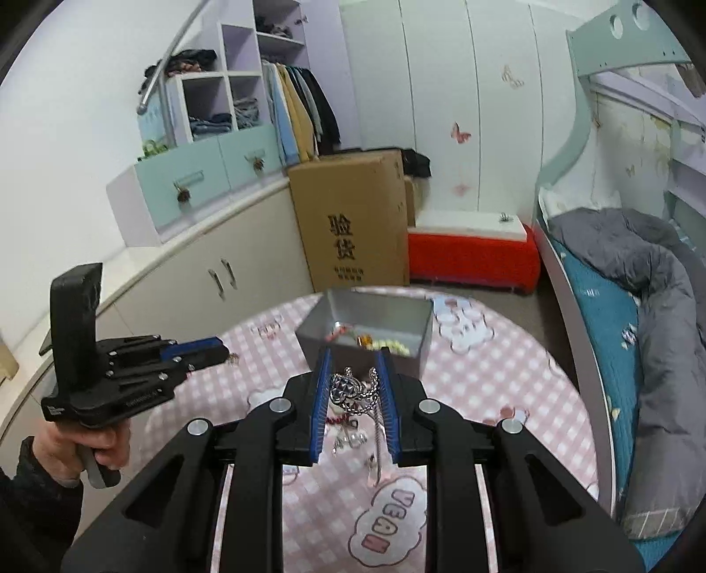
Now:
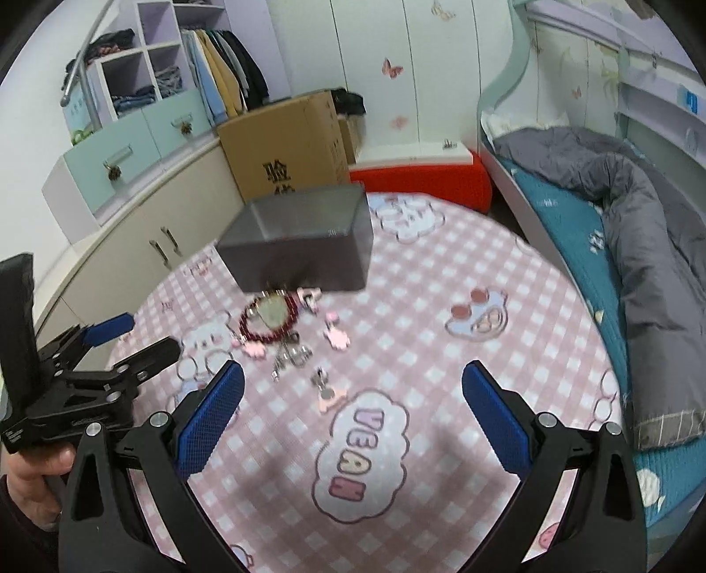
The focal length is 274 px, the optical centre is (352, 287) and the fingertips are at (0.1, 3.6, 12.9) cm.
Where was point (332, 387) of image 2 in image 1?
[380, 470]
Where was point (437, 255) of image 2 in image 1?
[481, 370]
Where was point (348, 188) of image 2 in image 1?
[419, 303]
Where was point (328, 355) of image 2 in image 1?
[379, 444]
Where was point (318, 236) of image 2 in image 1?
[391, 352]
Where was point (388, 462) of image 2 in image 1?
[410, 529]
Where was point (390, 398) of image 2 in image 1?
[421, 485]
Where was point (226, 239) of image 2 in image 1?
[305, 326]
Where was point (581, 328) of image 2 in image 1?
[581, 447]
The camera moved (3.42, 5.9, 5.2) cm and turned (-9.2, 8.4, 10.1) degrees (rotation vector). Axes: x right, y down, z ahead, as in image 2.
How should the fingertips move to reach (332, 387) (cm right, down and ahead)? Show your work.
In image 1: (380, 470)
Lens distortion: too large to triangulate
Estimated depth ≈ 19.6 cm
Right of the camera ≈ -1.5 cm
Down from the camera ≈ 7.6 cm
Offset = (right, down, depth) − fingertips = (-1.5, 7.6, 19.6) − (0.1, 3.6, 12.9) = (-1.6, 4.0, 6.7) cm
If I closed now, would that point be between the fingertips? no
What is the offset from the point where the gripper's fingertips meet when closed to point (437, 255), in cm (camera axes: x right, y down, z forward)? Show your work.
In image 1: (481, 370)
Lens distortion: too large to triangulate
Estimated depth ≈ 27.2 cm
Right of the camera ≈ 8.7 cm
Down from the camera ≈ -3.2 cm
Offset = (right, down, depth) − fingertips = (8.7, -3.2, 27.2) − (0.1, 3.6, 12.9) = (8.6, -6.8, 14.3) cm
If I closed now, would that point be between the fingertips? no
